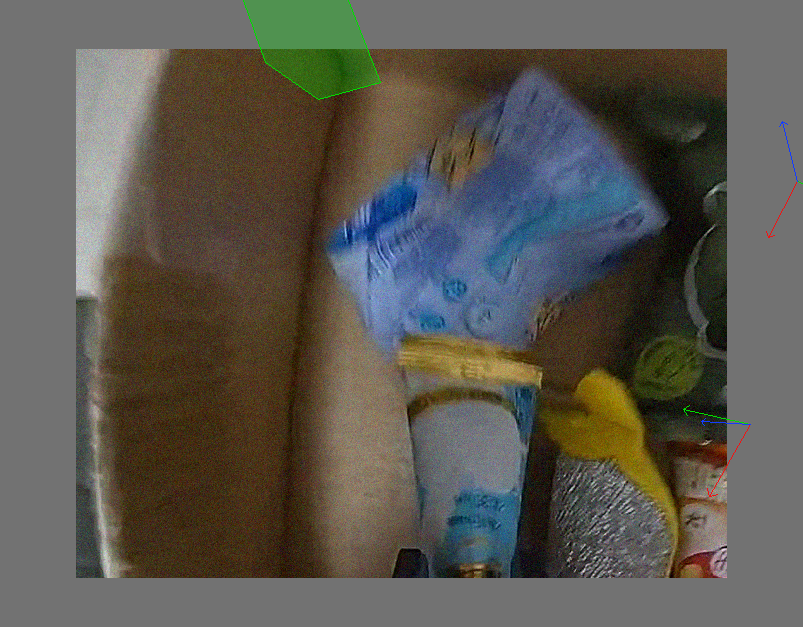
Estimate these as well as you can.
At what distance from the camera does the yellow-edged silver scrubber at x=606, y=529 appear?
About 14.1 cm from the camera.
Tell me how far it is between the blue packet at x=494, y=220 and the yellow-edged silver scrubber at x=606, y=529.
It's about 9.8 cm.
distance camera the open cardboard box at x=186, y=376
Roughly 11.8 cm.
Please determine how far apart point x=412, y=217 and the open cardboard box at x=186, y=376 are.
Around 7.8 cm, point to point.
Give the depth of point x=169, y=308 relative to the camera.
Somewhere near 11.0 cm.
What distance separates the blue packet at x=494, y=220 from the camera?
The depth is 14.2 cm.
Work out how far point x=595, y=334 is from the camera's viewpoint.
18.2 cm or so.
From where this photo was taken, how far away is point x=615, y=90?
Looks like 16.3 cm.
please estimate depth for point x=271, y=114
Around 14.1 cm.
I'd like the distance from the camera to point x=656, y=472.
Close to 13.9 cm.
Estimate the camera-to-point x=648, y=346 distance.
I'd say 15.7 cm.
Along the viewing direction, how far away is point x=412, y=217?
That's 15.6 cm.
